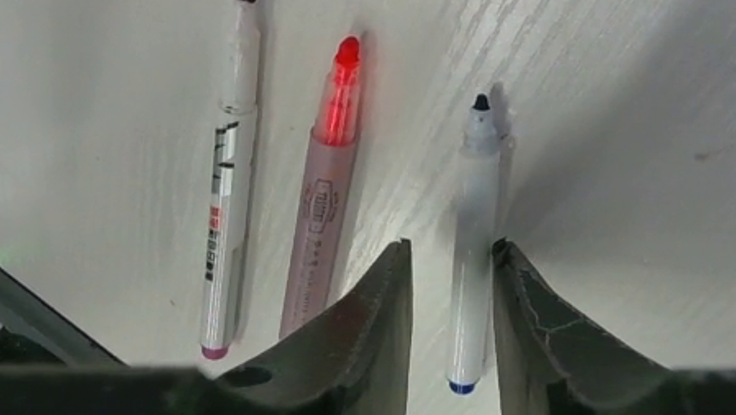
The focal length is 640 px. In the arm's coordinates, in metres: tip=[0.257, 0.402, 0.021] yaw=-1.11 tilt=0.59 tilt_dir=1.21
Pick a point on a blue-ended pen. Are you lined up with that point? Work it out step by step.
Blue-ended pen: pixel (474, 225)
Spot straight below the gripper: (458, 242)
Gap right in the image ≈ 0.004 m
Gap up in the image ≈ 0.006 m
Image right, in the arm's axes = (cos(yaw), sin(yaw)) = (cos(-1.11), sin(-1.11)) = (0.445, -0.896)
Image up, in the arm's axes = (-sin(yaw), cos(yaw)) = (0.896, 0.445)
Move = gap right × image right + gap up × image up = 0.004 × (0.445, -0.896) + 0.006 × (0.896, 0.445) = (0.007, -0.001) m
New position = tip + move = (0.257, 0.402) + (0.007, -0.001) = (0.264, 0.401) m
Distance to move = √(0.007² + (-0.001)²) = 0.007 m
Lined up (within 0.02 m)? 0.007 < 0.02, so yes
